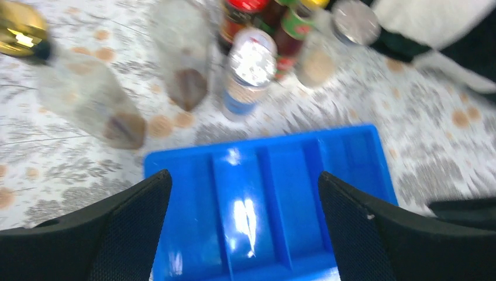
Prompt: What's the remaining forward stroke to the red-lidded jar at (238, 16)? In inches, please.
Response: Estimated 11.4 inches.

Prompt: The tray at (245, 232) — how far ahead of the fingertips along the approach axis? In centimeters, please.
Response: Around 6.6 centimeters forward.

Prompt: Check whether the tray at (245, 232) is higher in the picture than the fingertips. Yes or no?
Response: No.

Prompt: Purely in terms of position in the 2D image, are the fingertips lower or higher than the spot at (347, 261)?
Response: In the 2D image, the fingertips appear higher than the spot at (347, 261).

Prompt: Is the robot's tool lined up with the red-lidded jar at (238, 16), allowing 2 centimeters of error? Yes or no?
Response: No.

